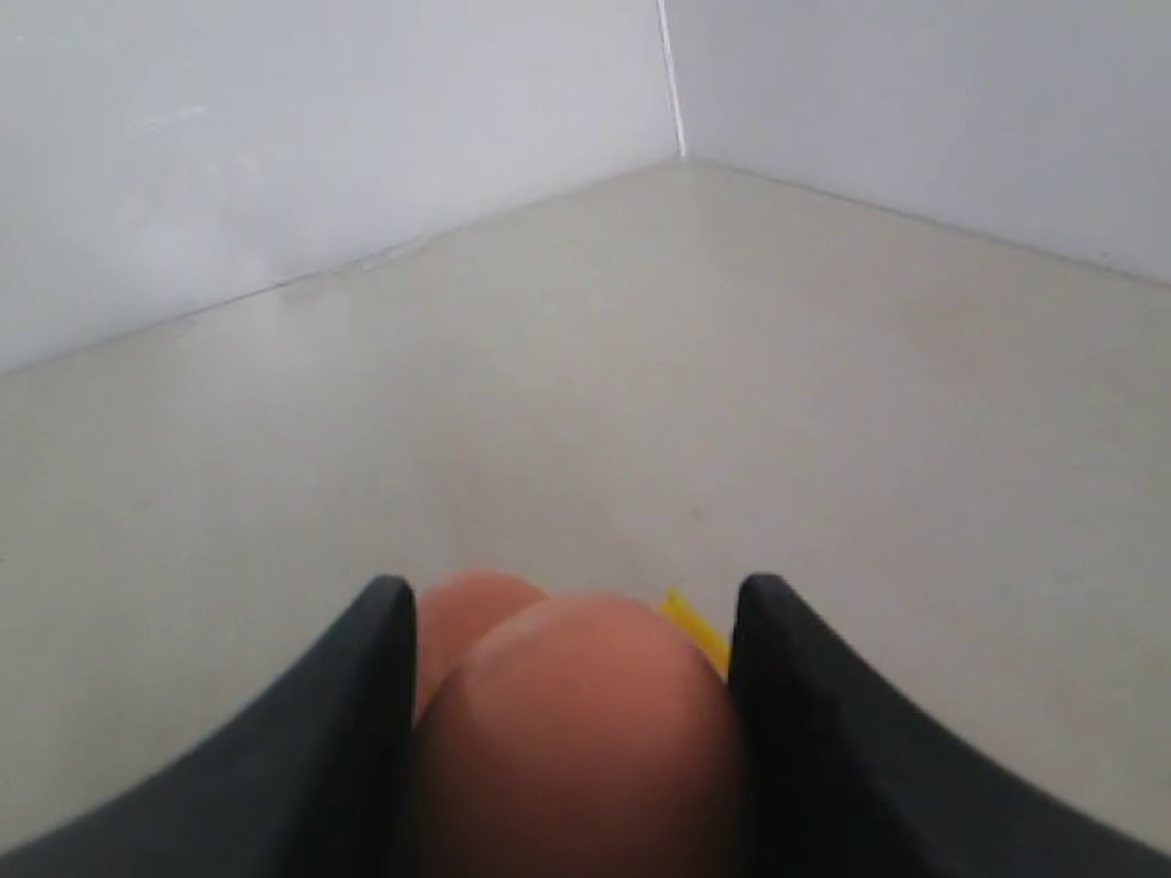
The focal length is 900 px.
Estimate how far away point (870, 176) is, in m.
0.535
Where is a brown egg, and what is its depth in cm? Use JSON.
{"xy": [579, 750], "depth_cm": 8.5}
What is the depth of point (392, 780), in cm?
10.5
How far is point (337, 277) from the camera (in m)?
0.653
